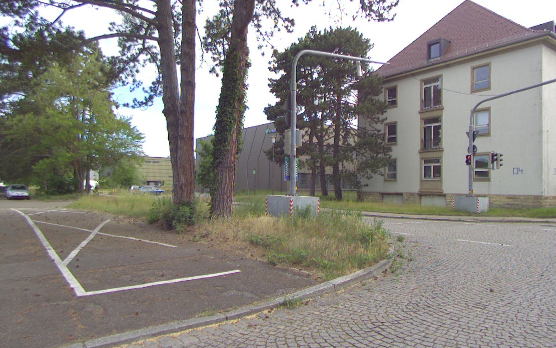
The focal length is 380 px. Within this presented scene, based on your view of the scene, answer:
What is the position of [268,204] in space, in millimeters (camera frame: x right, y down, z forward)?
(-367, 1085, 14208)

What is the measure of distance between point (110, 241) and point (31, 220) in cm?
488

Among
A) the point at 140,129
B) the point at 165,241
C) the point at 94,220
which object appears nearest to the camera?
the point at 165,241

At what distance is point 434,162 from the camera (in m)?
38.3

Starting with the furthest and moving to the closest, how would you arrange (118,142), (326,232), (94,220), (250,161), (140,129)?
(250,161) → (140,129) → (118,142) → (94,220) → (326,232)

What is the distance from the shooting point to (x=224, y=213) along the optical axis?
37.7ft

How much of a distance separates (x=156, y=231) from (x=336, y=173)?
83.0ft

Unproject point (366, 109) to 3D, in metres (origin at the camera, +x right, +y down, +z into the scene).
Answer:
(7.49, -5.30, 33.48)

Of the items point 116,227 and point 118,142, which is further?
point 118,142

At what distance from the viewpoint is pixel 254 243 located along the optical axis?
325 inches

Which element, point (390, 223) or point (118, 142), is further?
point (118, 142)

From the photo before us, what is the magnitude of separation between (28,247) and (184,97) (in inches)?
229

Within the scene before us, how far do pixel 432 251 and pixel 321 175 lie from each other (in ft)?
108

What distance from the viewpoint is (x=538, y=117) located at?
95.2 feet

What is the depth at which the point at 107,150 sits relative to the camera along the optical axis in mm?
37862

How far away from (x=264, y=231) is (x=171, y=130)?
15.6 feet

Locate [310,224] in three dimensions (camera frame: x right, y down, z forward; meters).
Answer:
(0.91, 1.37, 10.82)

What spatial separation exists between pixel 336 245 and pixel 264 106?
32.0 m

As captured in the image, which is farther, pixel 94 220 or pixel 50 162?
pixel 50 162

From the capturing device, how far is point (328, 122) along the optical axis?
35.8m

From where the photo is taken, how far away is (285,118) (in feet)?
47.4

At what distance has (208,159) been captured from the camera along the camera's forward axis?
1197 cm

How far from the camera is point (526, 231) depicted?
505 inches
